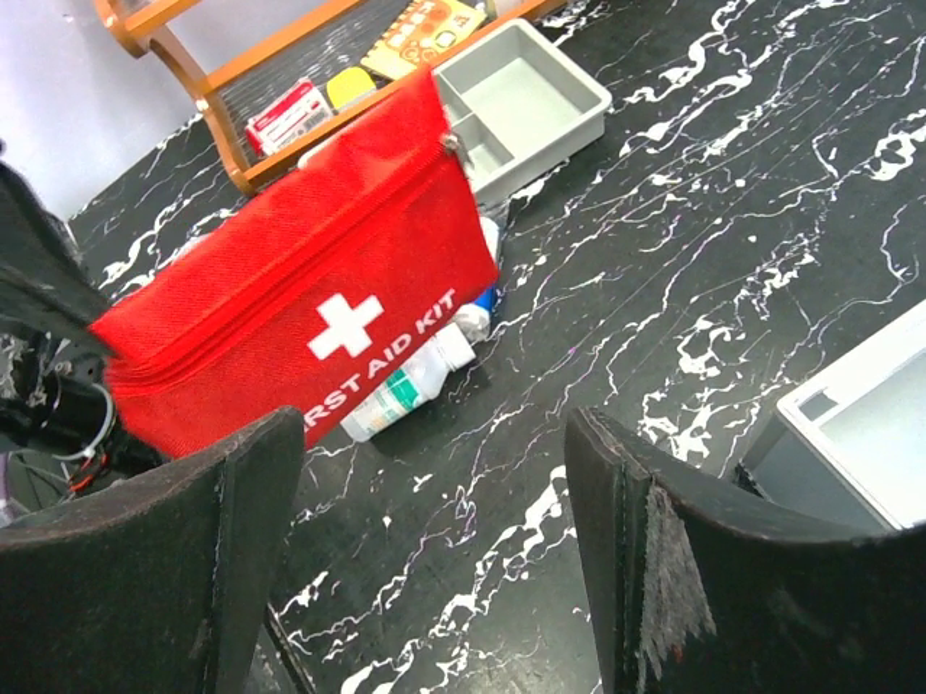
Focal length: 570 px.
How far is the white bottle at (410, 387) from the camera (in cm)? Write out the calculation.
Physical size ≈ 10.1 cm
Endpoints: (354, 440), (465, 338)
Size in the image = √((465 - 354)² + (440 - 338)²) = 151 px
Distance from the camera = focal length × physical size / size in the image = 570 × 10.1 / 151 = 38.1 cm
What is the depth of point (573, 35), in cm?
51.7
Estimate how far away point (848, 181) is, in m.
0.388
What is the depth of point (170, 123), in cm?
63.7
